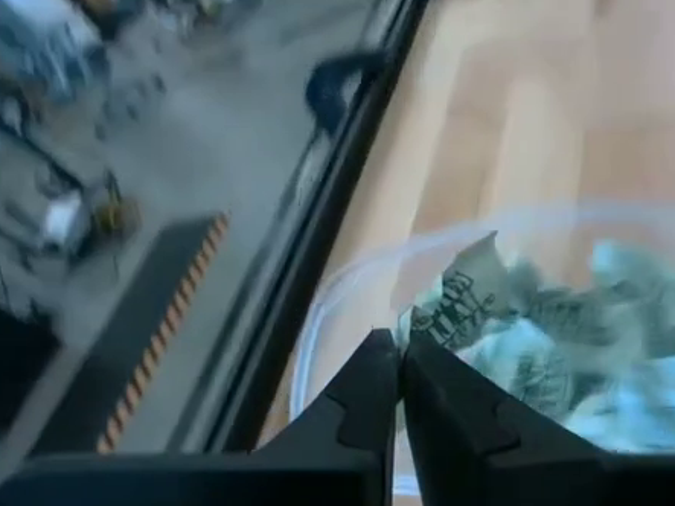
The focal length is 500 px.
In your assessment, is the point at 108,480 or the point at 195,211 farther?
the point at 195,211

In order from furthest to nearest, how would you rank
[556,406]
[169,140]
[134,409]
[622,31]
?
[169,140]
[134,409]
[622,31]
[556,406]

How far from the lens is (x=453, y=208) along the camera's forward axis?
273 mm

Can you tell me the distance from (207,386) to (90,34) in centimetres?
367.5

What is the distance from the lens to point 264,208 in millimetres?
2092

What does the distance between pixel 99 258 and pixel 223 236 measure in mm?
925

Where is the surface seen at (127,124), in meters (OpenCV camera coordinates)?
(-1.596, -0.978, 3.815)

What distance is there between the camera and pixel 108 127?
3992 millimetres

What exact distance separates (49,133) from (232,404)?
421.8cm

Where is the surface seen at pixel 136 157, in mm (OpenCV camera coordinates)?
(-1325, -627, 3308)

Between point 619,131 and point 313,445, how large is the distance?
0.817ft

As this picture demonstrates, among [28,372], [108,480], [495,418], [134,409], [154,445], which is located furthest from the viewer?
[28,372]

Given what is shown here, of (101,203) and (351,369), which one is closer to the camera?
(351,369)

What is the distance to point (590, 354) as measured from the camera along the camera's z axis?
0.151m

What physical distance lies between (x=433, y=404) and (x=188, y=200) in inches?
100.93

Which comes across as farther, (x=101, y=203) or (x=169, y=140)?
(x=169, y=140)

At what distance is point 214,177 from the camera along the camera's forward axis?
2.514 meters

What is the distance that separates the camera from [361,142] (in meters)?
0.347

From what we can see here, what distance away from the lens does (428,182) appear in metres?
0.298

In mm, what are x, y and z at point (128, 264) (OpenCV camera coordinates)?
(-1005, 56, 2406)

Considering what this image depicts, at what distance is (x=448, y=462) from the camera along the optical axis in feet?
0.229

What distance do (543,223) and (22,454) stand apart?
7.349 ft

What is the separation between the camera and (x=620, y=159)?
0.233 metres
